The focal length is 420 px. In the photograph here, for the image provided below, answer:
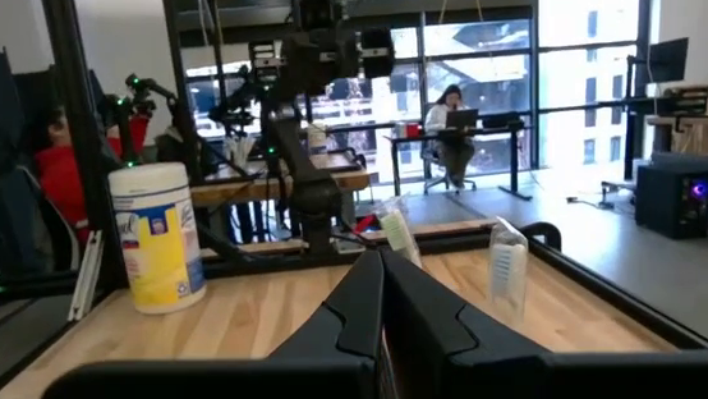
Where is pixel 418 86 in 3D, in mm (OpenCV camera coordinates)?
(740, -1299, 4784)

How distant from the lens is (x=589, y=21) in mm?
4692

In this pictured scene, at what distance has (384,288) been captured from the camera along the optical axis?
88 mm

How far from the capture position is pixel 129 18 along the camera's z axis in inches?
136.33

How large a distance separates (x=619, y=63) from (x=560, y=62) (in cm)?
67.2

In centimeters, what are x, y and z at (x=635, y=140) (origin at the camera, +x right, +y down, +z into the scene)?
(257.7, -54.3, 379.4)

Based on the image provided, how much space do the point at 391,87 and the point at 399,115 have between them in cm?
33.1

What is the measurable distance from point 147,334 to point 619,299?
60.6 centimetres

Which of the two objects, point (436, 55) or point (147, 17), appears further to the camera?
point (436, 55)

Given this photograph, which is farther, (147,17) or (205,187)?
(147,17)

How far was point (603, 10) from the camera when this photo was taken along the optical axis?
4666 millimetres

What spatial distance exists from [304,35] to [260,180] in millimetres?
1305

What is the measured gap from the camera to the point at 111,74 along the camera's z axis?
355.6 cm

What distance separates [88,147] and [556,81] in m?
5.165

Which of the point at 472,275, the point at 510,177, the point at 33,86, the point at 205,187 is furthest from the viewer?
the point at 510,177

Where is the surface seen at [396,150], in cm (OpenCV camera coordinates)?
(47.0, -54.3, 459.8)

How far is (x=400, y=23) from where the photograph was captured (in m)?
4.667

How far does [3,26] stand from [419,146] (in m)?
3.816

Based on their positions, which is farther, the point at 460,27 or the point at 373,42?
the point at 460,27

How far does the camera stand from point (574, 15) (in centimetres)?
468.0

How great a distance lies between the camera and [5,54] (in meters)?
3.058

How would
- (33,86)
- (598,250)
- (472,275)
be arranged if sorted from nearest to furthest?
(472,275) < (598,250) < (33,86)

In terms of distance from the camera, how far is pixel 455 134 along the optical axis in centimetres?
418.2
